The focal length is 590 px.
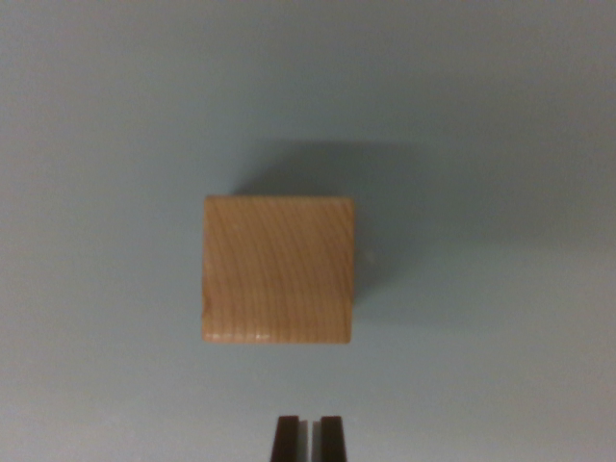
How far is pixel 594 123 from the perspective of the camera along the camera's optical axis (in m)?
0.210

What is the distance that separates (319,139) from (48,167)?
0.096m

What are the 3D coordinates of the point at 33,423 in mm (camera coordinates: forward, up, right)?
(215, -68, -101)

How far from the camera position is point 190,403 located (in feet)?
0.705

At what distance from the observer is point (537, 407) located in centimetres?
21.5

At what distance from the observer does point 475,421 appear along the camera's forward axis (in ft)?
0.707

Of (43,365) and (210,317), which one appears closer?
(210,317)

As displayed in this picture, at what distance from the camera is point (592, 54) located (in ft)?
0.684

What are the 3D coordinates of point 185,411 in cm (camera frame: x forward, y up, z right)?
(21.5, -6.3, -4.6)

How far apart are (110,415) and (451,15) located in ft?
0.615

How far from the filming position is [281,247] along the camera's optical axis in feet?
0.557

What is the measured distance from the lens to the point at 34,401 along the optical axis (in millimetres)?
214

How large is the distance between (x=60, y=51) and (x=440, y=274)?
15.6cm

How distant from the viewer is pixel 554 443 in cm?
21.6

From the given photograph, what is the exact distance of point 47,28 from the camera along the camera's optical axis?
0.680 feet

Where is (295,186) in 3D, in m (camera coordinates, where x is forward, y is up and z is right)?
(0.211, 0.018, -0.006)

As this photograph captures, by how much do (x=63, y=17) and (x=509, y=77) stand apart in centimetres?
15.8

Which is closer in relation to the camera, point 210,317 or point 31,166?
point 210,317

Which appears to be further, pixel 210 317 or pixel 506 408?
pixel 506 408

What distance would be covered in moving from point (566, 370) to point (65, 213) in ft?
0.618
